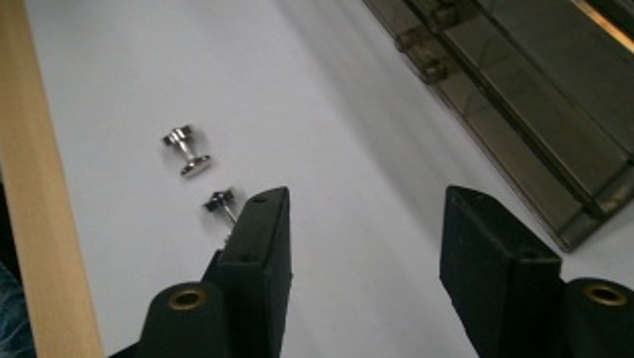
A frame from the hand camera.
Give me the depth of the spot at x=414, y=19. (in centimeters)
22.1 centimetres.
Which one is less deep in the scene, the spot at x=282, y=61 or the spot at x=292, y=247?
The spot at x=292, y=247.
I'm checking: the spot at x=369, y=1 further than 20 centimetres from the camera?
Yes.
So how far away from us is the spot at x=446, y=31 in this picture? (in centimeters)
20.0 centimetres.
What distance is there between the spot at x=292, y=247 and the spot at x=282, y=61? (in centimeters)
11.6 centimetres.
